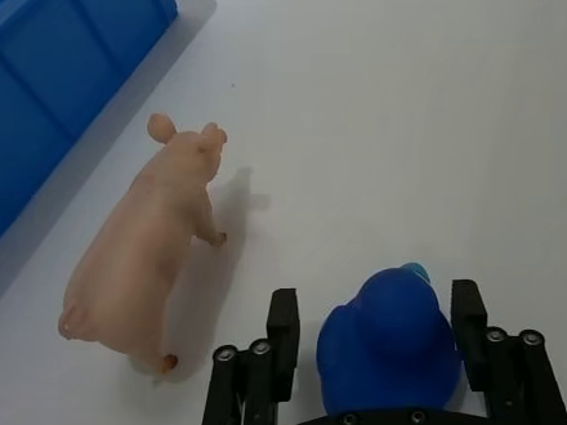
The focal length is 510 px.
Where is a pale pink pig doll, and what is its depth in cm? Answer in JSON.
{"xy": [143, 246], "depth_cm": 16.2}
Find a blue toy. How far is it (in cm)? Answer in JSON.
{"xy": [384, 343], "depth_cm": 15.2}
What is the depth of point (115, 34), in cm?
26.1
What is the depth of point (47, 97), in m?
0.229
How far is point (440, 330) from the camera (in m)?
0.158
